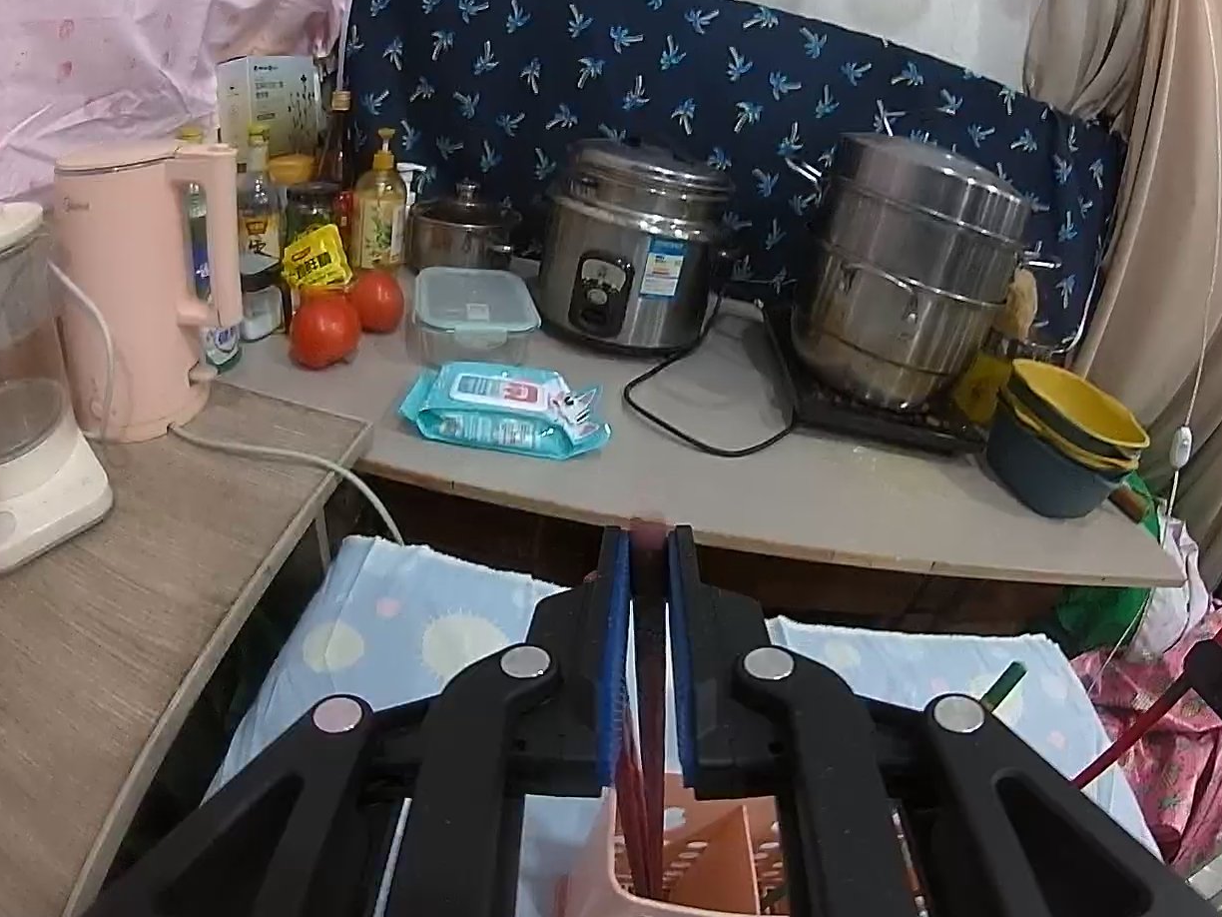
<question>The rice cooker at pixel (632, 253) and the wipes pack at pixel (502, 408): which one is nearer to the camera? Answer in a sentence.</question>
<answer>Of the rice cooker at pixel (632, 253) and the wipes pack at pixel (502, 408), the shallower in depth is the wipes pack.</answer>
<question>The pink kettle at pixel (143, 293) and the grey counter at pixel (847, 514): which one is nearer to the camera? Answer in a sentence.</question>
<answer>Of the pink kettle at pixel (143, 293) and the grey counter at pixel (847, 514), the shallower in depth is the pink kettle.</answer>
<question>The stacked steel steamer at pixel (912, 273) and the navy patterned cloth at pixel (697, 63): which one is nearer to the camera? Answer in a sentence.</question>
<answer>Of the stacked steel steamer at pixel (912, 273) and the navy patterned cloth at pixel (697, 63), the shallower in depth is the stacked steel steamer.</answer>
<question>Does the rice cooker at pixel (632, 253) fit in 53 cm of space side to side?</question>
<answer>yes</answer>
